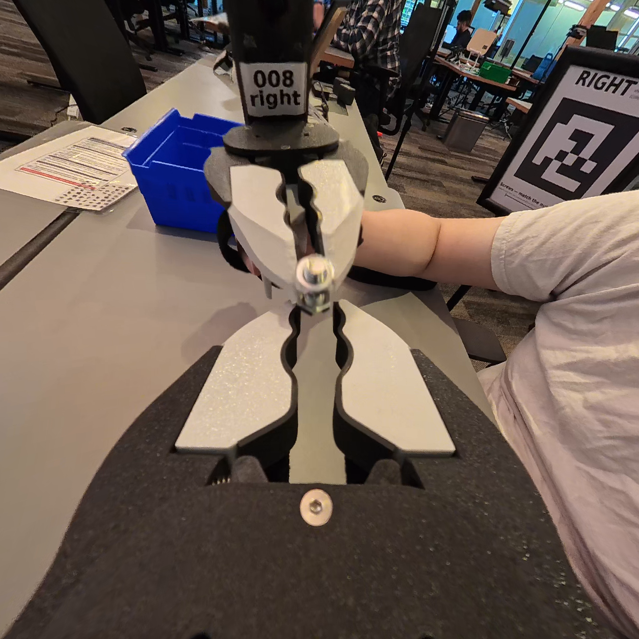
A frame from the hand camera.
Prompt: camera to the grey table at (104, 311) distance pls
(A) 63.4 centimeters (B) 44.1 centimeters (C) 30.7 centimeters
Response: C

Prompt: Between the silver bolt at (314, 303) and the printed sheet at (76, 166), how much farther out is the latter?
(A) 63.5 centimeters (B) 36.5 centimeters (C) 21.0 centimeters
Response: B

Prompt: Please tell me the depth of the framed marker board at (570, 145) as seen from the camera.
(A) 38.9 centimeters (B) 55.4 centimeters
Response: B

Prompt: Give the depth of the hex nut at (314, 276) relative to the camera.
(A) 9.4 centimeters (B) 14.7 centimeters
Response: A

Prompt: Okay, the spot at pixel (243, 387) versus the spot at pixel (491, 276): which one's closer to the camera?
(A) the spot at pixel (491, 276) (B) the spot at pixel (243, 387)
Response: B

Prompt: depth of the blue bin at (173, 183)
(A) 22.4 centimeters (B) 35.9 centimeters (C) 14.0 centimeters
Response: B

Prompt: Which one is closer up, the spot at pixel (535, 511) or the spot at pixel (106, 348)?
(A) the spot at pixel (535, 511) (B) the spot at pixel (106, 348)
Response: A

